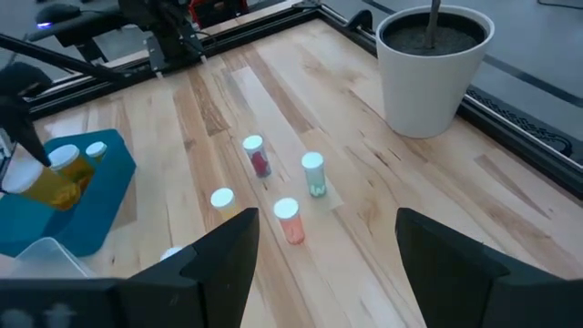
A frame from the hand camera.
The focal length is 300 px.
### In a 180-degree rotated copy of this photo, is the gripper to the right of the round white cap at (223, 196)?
no

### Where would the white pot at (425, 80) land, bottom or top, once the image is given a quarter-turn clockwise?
bottom

